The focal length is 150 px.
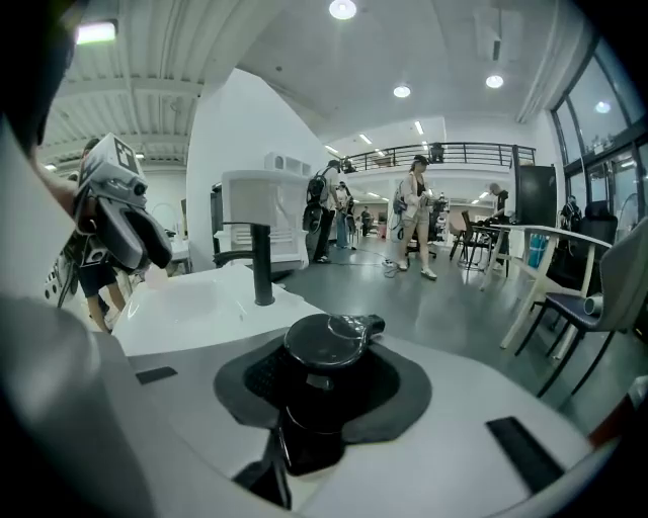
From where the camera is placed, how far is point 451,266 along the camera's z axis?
2.22 m

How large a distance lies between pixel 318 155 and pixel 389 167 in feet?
9.99

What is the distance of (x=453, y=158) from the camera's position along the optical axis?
353.4cm

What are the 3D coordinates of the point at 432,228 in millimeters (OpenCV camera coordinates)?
(2193, -519, 2738)

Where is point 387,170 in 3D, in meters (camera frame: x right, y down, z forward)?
(2.281, -3.069, 5.030)

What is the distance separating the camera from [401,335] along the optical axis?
2.785 feet

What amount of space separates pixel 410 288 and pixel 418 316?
518mm

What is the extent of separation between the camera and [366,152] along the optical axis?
533.8 cm

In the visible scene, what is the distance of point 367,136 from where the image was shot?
501.7cm

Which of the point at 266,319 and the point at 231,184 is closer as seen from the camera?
the point at 266,319

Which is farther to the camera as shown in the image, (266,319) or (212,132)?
(212,132)

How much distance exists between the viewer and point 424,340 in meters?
0.78

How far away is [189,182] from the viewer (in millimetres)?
1197

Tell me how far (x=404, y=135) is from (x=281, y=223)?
627.5 cm

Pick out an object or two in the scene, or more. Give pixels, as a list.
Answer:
- black bottle [325, 348]

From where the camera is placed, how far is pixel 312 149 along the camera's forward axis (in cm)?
320.6

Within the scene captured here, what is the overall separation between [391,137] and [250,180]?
20.767 ft

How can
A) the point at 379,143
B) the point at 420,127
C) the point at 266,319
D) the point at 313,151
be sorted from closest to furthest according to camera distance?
the point at 266,319 < the point at 313,151 < the point at 420,127 < the point at 379,143
